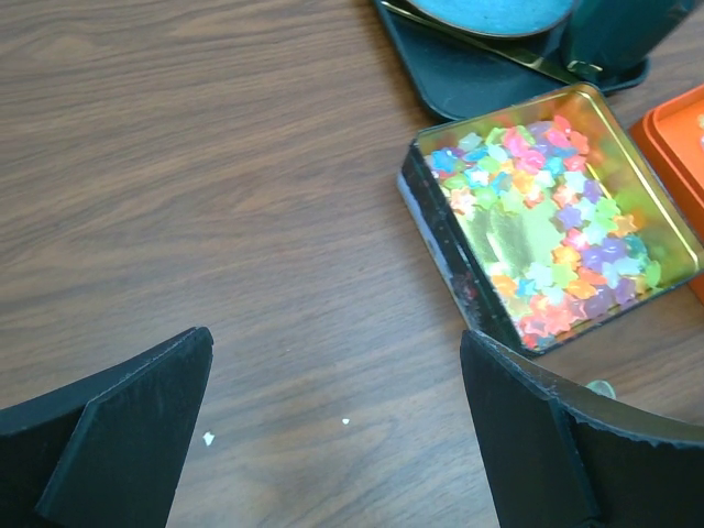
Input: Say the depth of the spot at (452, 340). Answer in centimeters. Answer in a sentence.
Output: In this image, the depth of the spot at (452, 340) is roughly 31.2 centimeters.
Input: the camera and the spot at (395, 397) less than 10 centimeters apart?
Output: Nope
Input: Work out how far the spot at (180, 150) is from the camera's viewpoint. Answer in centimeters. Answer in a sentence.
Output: From the lens, the spot at (180, 150) is about 32.9 centimeters away.
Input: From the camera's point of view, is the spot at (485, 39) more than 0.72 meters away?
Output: Nope
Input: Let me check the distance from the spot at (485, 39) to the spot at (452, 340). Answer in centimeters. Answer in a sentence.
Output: The actual distance between the spot at (485, 39) and the spot at (452, 340) is close to 28.8 centimeters.
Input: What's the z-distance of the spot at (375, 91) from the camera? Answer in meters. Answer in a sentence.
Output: The spot at (375, 91) lies at roughly 0.372 meters from the camera.
